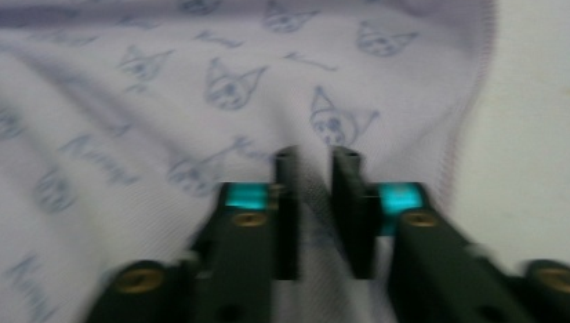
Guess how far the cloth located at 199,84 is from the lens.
132 mm.

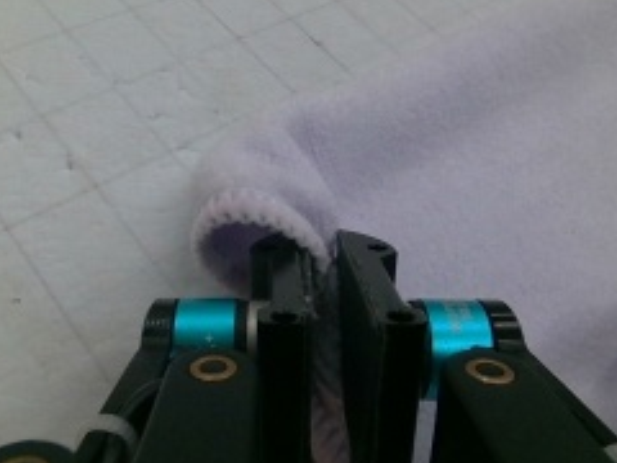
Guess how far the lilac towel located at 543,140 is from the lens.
162 mm.

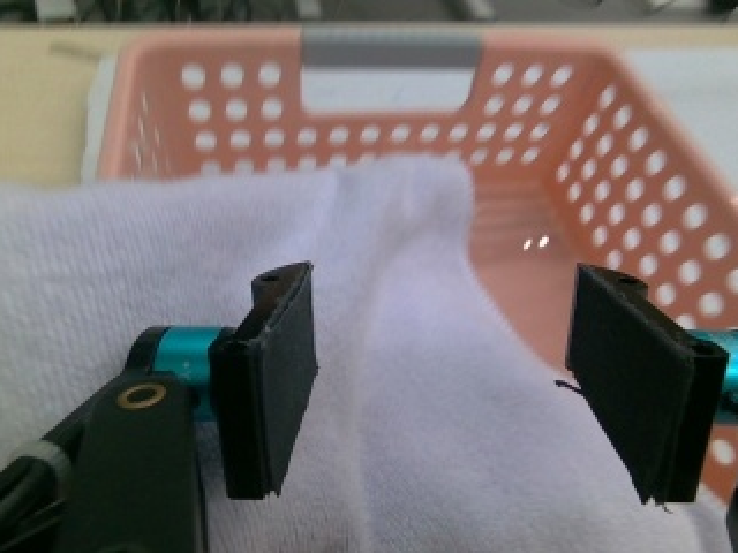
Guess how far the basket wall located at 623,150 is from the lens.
219 mm.

